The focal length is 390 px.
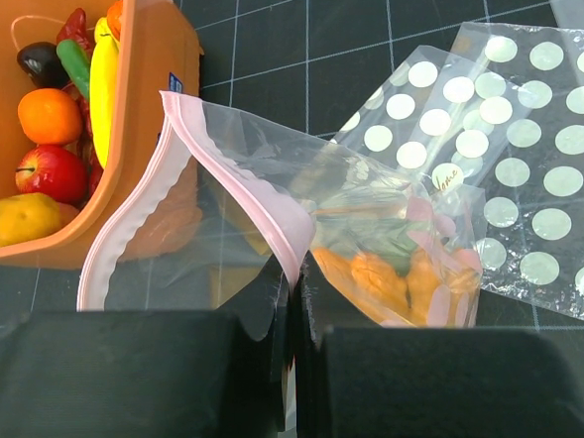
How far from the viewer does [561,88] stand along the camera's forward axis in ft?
1.180

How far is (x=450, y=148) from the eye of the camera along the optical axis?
1.253 feet

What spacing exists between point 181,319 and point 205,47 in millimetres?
596

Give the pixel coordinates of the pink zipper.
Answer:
[222, 171]

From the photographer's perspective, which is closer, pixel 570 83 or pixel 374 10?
pixel 570 83

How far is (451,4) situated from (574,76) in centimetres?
15.7

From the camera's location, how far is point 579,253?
32.3 cm

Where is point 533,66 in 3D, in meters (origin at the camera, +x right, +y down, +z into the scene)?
(0.239, -0.151, 0.373)

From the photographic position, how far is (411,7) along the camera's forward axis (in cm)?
44.8

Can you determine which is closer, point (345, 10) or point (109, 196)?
point (109, 196)

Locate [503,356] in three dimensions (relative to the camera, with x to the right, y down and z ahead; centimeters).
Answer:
(1.8, 1.2, 3.2)

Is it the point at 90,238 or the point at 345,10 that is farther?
the point at 345,10

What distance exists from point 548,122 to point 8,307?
728 mm

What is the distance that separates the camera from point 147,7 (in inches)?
16.17

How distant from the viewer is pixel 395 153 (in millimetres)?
398

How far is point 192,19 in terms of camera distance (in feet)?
1.923

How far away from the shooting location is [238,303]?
89mm

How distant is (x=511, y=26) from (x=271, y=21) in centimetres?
29.7
